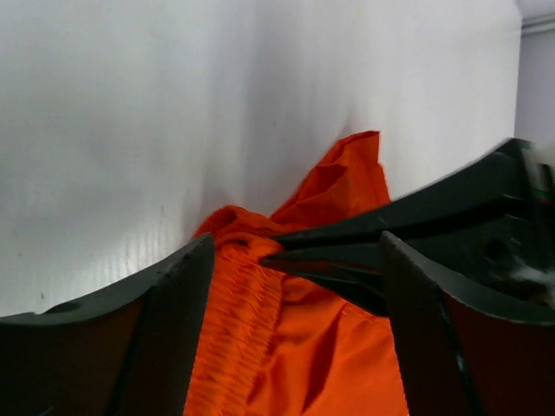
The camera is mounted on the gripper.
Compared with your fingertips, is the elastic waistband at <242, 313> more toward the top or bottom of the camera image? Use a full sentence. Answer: The elastic waistband at <242, 313> is closer to the bottom edge than the fingertips.
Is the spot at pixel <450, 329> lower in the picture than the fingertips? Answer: Yes.
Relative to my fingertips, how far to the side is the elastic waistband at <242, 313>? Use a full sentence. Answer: The horizontal offset in the image from the tool tip to the elastic waistband at <242, 313> is 28 mm to the left.
